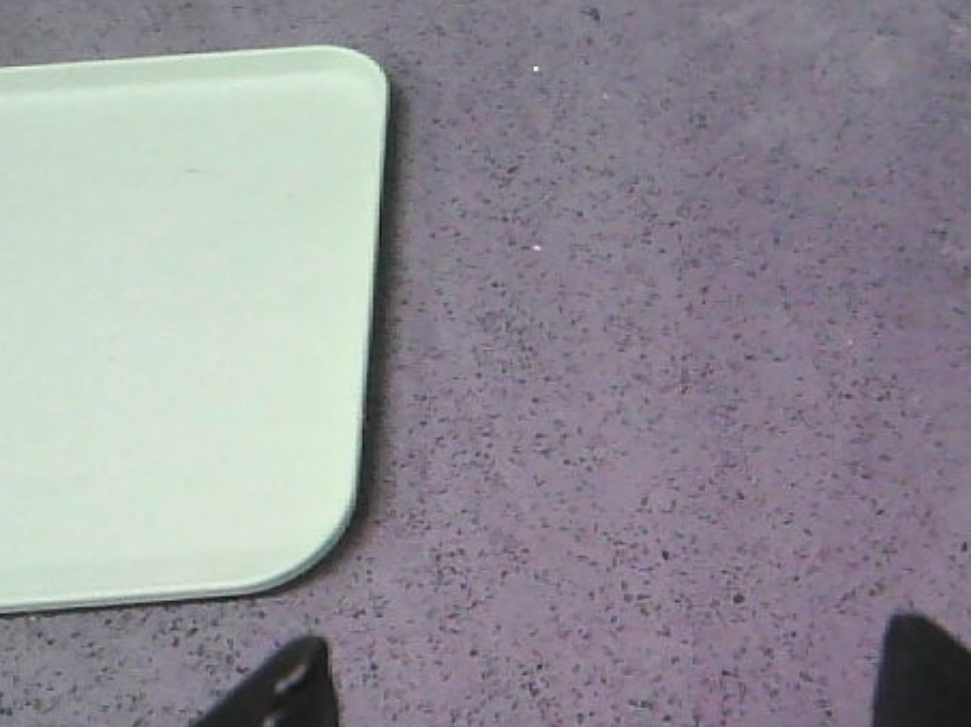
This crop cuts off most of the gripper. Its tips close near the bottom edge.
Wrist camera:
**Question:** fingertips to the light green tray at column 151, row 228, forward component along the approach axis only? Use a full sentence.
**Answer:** The fingertips would draw level with the light green tray after a forward move of 13.0 inches.

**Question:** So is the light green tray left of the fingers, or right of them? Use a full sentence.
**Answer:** To center on the light green tray, the arm must translate left.

